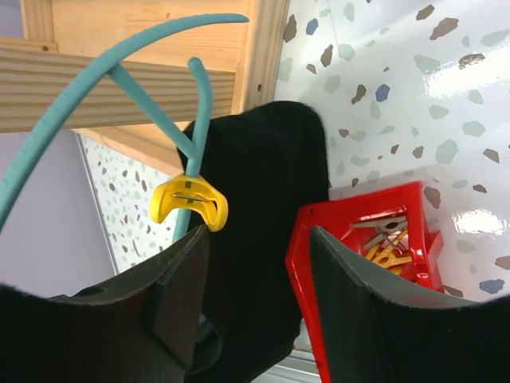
The gap between the jaw tips and the yellow peg at [189, 204] is about 4cm.
The gap between the jaw tips and the black underwear at [259, 191] is about 12cm.
